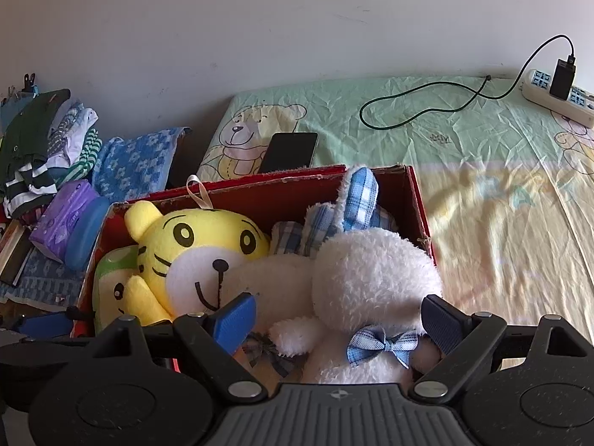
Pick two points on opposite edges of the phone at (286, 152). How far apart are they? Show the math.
True size ≈ 7.2 cm
Edge pixels: (265, 152), (314, 152)
Size in pixels = 314 − 265 = 49 px
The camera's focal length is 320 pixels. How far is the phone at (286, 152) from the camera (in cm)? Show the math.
Depth = focal length × true size ÷ size in pixels = 320 × 7.2 ÷ 49 = 47.0 cm
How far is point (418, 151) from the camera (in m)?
0.440
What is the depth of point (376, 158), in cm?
43.7
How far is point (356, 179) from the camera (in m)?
0.201
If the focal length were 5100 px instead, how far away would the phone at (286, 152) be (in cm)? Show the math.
Depth = focal length × true size ÷ size in pixels = 5100 × 7.2 ÷ 49 = 749.4 cm
